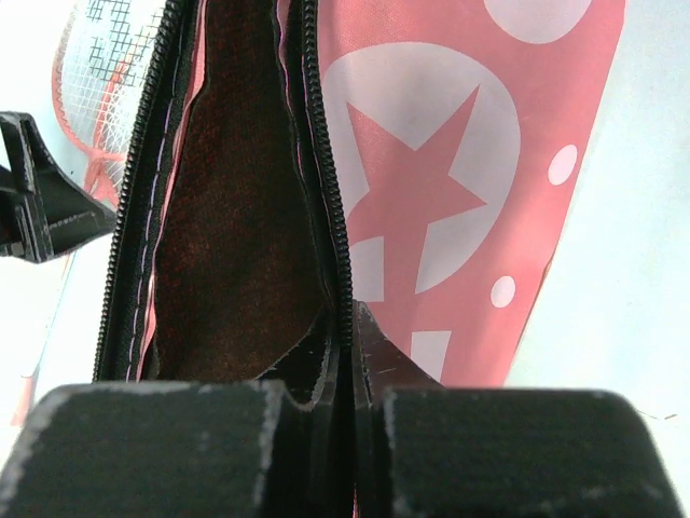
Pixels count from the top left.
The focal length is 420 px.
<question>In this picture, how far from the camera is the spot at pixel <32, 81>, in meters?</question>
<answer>~0.446 m.</answer>
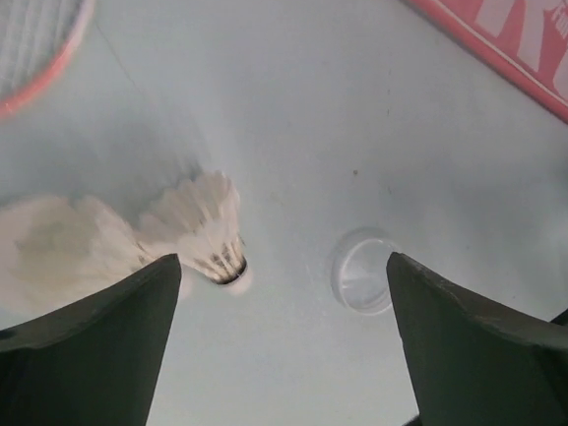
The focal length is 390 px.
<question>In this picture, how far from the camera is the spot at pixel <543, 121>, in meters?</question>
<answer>~0.372 m.</answer>
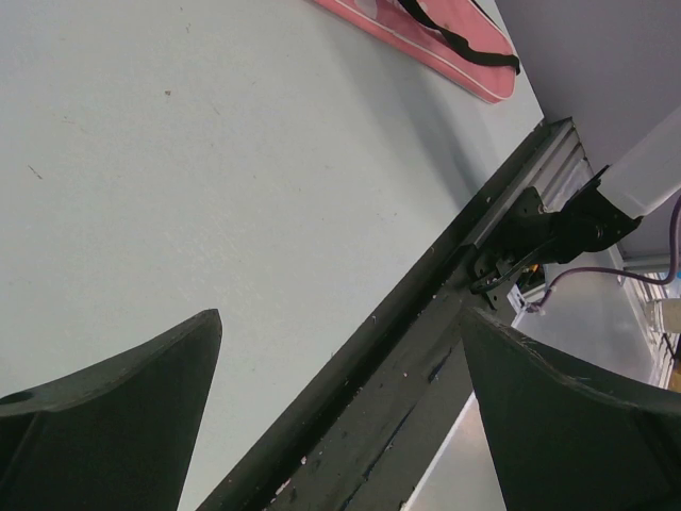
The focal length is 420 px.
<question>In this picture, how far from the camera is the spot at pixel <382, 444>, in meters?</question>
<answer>~0.385 m.</answer>
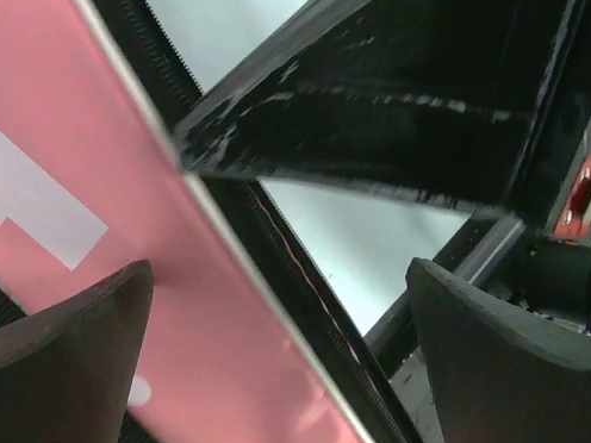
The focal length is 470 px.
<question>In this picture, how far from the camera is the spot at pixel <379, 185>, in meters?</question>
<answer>~0.115 m.</answer>
